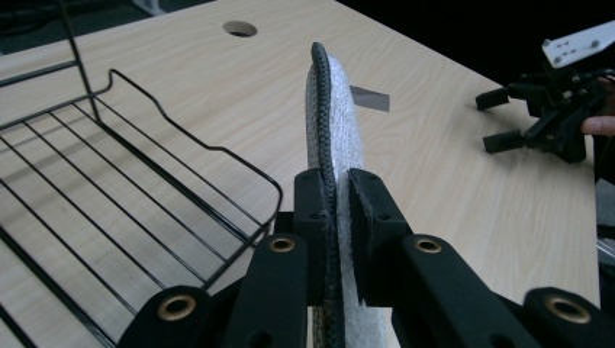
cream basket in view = no
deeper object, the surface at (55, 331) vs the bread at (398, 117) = bread not visible
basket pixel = (131, 189)
